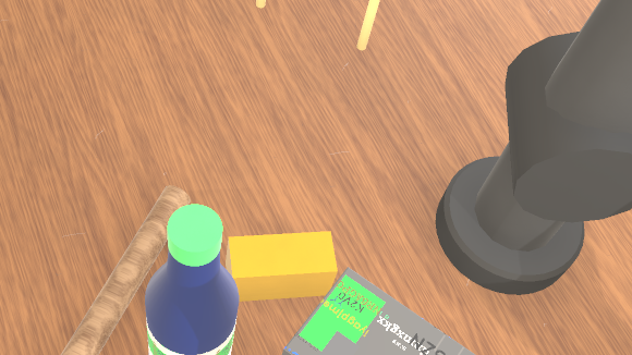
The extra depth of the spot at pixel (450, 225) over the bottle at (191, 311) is 8.5 inches.
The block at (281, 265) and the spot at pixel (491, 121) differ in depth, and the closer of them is the block at (281, 265).
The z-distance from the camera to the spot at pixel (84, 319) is 24.7 inches.
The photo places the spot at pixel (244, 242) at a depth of 25.8 inches.
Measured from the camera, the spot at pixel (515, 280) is 27.2 inches away.
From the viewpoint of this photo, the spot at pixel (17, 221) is 27.1 inches away.
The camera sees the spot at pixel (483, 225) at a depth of 27.8 inches.
